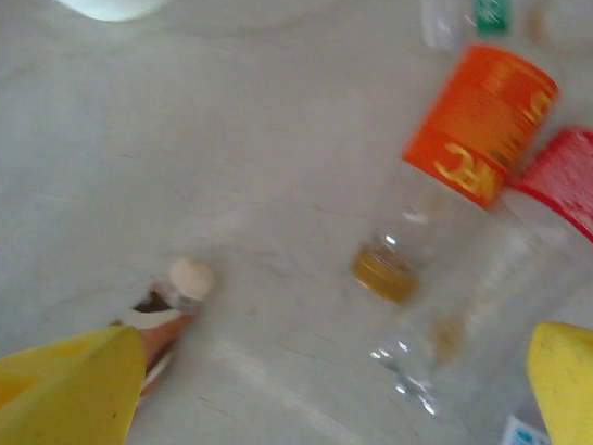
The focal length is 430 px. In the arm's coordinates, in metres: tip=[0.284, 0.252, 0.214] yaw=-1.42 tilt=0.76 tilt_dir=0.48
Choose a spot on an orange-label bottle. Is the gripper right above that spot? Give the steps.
Orange-label bottle: pixel (479, 131)
Going straight down, the gripper lands at: (421, 311)
Offset right in the picture: about 0.041 m
Offset up in the picture: about 0.093 m
Picture right, in the arm's axes = (cos(yaw), sin(yaw)) = (cos(-1.42), sin(-1.42)) = (0.150, -0.989)
Picture up, in the arm's axes = (-sin(yaw), cos(yaw)) = (0.989, 0.150)
Move = offset right * picture right + offset up * picture up = 0.041 * (0.150, -0.989) + 0.093 * (0.989, 0.150) = (0.098, -0.027) m
Target = tip + move = (0.284, 0.252) + (0.098, -0.027) = (0.382, 0.225) m
Length of the move = sqrt(0.098^2 + (-0.027)^2) = 0.102 m
Lined up (within 0.02 m)? 0.102 >= 0.02, so no
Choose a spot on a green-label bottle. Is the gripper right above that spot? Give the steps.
Green-label bottle: pixel (474, 5)
Going straight down, the gripper lands at: (421, 311)
Offset right in the picture: about 0.047 m
Offset up in the picture: about 0.173 m
Picture right, in the arm's axes = (cos(yaw), sin(yaw)) = (cos(-1.42), sin(-1.42)) = (0.150, -0.989)
Picture up, in the arm's axes = (-sin(yaw), cos(yaw)) = (0.989, 0.150)
Move = offset right * picture right + offset up * picture up = 0.047 * (0.150, -0.989) + 0.173 * (0.989, 0.150) = (0.178, -0.021) m
Target = tip + move = (0.284, 0.252) + (0.178, -0.021) = (0.462, 0.231) m
Length of the move = sqrt(0.178^2 + (-0.021)^2) = 0.179 m
Lined up (within 0.02 m)? 0.179 >= 0.02, so no
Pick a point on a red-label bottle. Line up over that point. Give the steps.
Red-label bottle: pixel (588, 190)
Going straight down, the gripper lands at: (421, 311)
Offset right in the picture: about 0.088 m
Offset up in the picture: about 0.058 m
Picture right, in the arm's axes = (cos(yaw), sin(yaw)) = (cos(-1.42), sin(-1.42)) = (0.150, -0.989)
Picture up, in the arm's axes = (-sin(yaw), cos(yaw)) = (0.989, 0.150)
Move = offset right * picture right + offset up * picture up = 0.088 * (0.150, -0.989) + 0.058 * (0.989, 0.150) = (0.071, -0.078) m
Target = tip + move = (0.284, 0.252) + (0.071, -0.078) = (0.355, 0.174) m
Length of the move = sqrt(0.071^2 + (-0.078)^2) = 0.105 m
Already lined up (within 0.02 m)? 0.105 >= 0.02, so no
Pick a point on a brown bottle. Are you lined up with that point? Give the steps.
Brown bottle: pixel (164, 320)
Going straight down, the gripper lands at: (421, 311)
Offset right in the picture: about -0.170 m
Offset up in the picture: about -0.006 m
Picture right, in the arm's axes = (cos(yaw), sin(yaw)) = (cos(-1.42), sin(-1.42)) = (0.150, -0.989)
Picture up, in the arm's axes = (-sin(yaw), cos(yaw)) = (0.989, 0.150)
Move = offset right * picture right + offset up * picture up = -0.170 * (0.150, -0.989) + (-0.006) * (0.989, 0.150) = (-0.031, 0.167) m
Target = tip + move = (0.284, 0.252) + (-0.031, 0.167) = (0.253, 0.419) m
Length of the move = sqrt((-0.031)^2 + 0.167^2) = 0.170 m
Lined up (within 0.02 m)? 0.170 >= 0.02, so no
